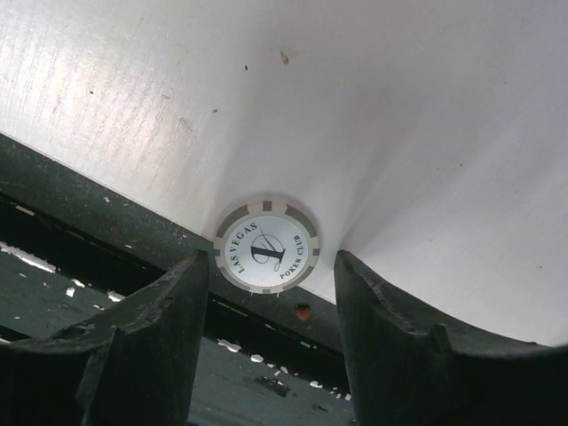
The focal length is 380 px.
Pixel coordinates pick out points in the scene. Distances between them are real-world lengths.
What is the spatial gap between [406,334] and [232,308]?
107mm

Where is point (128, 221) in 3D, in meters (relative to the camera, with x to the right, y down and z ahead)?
(-0.058, 0.003, 0.142)

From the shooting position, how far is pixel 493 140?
132 mm

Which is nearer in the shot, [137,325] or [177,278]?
[137,325]

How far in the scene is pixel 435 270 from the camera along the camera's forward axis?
15.7 cm

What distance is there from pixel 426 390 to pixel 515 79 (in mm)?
105

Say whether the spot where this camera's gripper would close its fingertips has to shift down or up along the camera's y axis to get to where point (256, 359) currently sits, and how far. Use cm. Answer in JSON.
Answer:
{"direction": "down", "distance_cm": 4.9}

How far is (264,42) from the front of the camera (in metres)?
0.113

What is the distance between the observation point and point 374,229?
0.479 feet

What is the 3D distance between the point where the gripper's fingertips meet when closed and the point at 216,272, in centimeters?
2.7

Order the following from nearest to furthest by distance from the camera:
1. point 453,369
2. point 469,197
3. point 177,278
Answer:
1. point 453,369
2. point 177,278
3. point 469,197

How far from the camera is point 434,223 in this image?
14.6 centimetres

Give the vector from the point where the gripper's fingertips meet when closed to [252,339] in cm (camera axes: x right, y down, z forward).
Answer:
(-0.9, 4.0, 2.3)

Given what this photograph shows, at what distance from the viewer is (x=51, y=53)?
0.111 m

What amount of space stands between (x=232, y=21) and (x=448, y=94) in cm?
7.1

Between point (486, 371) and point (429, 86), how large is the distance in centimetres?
9.8

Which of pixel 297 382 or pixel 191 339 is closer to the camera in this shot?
pixel 191 339

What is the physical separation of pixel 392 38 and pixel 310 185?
0.174 ft

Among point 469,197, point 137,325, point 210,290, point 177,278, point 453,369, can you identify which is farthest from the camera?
point 210,290

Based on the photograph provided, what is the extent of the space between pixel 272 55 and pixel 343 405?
16.5 centimetres

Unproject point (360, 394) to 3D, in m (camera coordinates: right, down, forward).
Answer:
(0.022, 0.053, 0.111)

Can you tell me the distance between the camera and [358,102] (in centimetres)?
12.3

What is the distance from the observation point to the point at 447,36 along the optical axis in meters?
0.115

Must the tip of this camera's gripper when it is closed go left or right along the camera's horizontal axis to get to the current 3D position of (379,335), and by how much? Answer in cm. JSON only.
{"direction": "right", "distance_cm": 2.8}

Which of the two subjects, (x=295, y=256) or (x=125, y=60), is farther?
(x=295, y=256)

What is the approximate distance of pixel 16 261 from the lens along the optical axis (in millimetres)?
140

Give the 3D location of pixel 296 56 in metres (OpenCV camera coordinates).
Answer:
(0.004, -0.047, 0.116)
